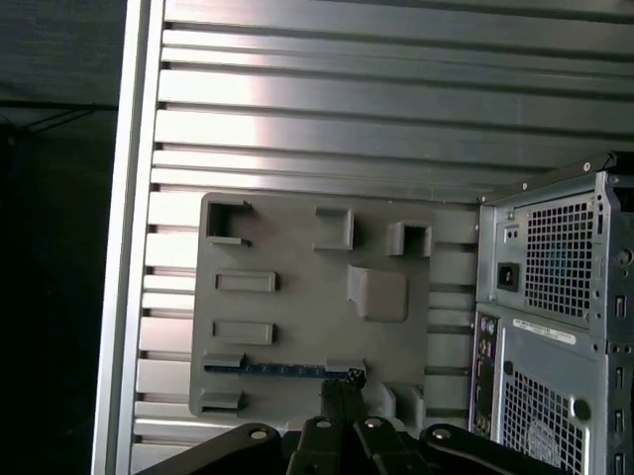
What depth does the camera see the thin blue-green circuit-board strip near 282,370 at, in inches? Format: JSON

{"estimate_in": 13.7}

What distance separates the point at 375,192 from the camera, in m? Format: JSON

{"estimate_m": 0.374}

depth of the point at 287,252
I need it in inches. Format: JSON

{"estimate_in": 14.4}

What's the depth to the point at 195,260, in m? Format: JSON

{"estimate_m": 0.369}

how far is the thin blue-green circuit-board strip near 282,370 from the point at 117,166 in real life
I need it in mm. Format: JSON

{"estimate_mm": 246}

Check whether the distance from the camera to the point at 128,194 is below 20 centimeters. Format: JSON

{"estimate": false}

